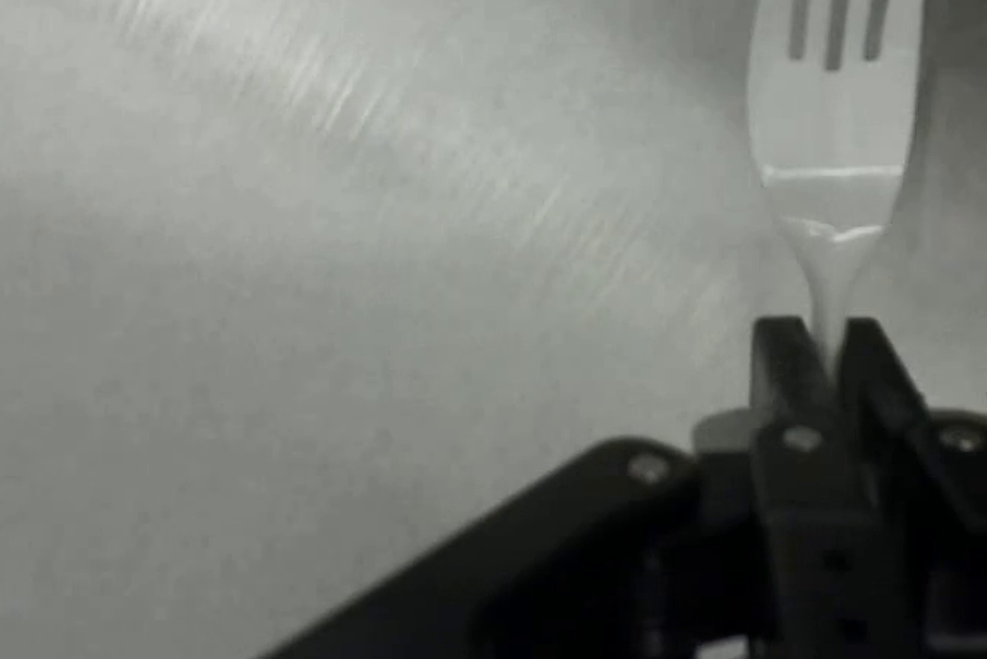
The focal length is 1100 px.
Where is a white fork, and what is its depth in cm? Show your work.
Position in the image: (834, 117)
Edge pixels: (749, 105), (914, 122)
Size in the image = sqrt((914 - 749)^2 + (122 - 105)^2) = 166 px
Physical size ≈ 2.9 cm
Distance = focal length * physical size / size in the image = 1100 * 2.9 / 166 = 19.2 cm
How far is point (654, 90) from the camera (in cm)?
21.4
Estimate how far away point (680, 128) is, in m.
0.216
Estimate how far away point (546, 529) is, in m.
0.110
